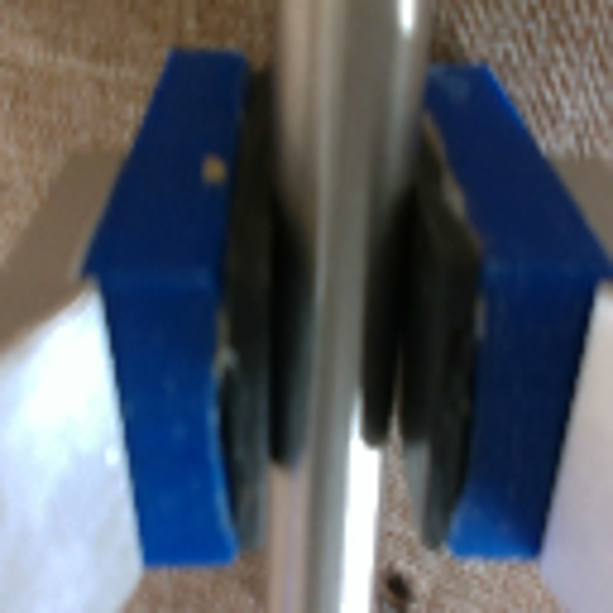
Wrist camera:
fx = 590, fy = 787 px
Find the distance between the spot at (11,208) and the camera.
Around 29.8 cm.
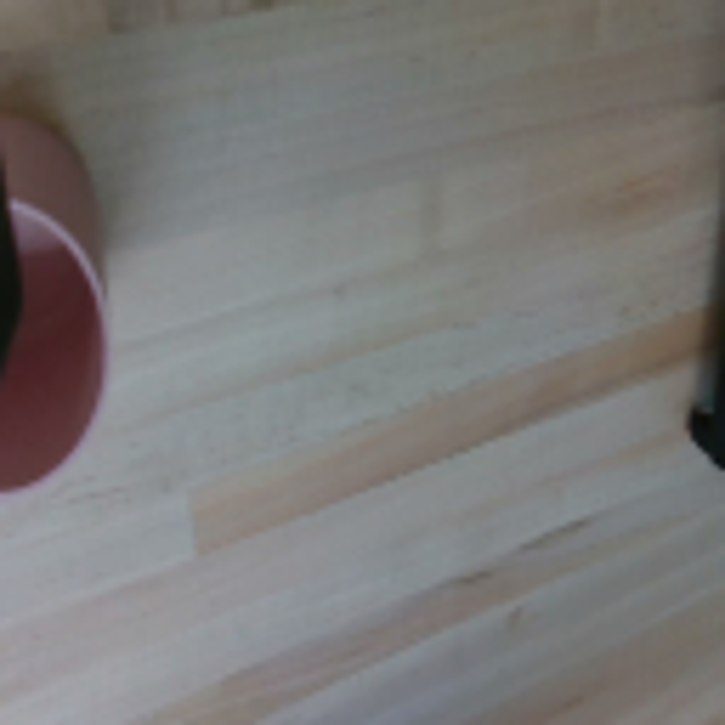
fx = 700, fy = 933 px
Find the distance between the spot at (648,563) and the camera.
Around 61.5 cm.
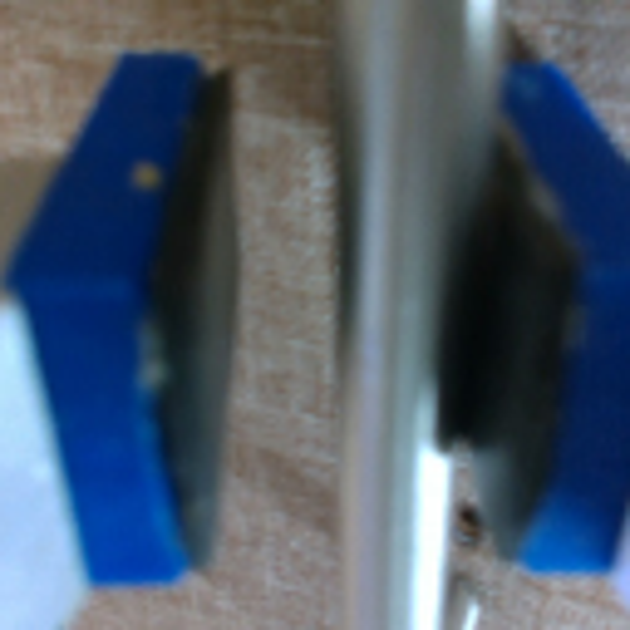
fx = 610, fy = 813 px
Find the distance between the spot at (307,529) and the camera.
Around 11.5 cm.
